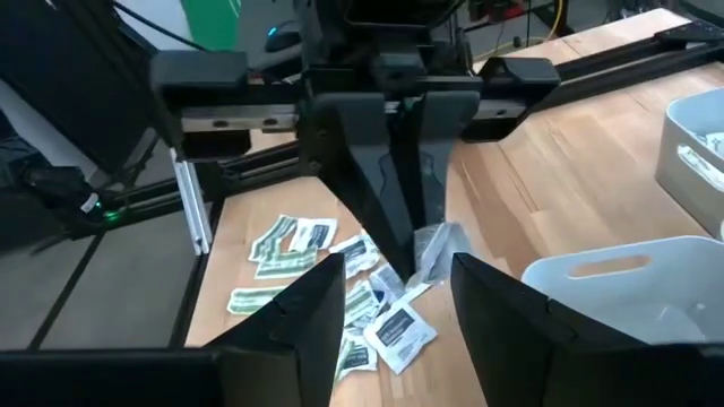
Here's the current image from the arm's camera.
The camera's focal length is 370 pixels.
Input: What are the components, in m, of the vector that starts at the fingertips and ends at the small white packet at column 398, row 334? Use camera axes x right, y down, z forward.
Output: (0.017, 0.105, 0.234)
